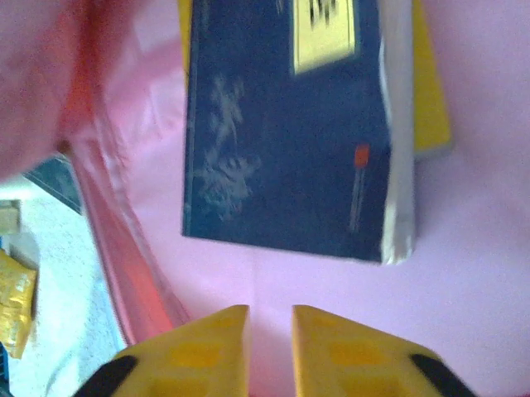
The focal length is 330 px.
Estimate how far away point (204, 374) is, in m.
0.058
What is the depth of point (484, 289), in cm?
13.9
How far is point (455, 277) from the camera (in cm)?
14.5
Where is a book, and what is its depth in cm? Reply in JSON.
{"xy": [269, 188], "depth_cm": 14.9}
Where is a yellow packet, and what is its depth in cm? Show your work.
Location: (17, 279)
Opposite edges: (18, 262), (18, 357)
Size in the image = 357 - 262 = 95 px
Real size ≈ 13.8 cm
Distance from the camera = focal length · real size / size in the image = 330 · 13.8 / 95 = 47.9 cm
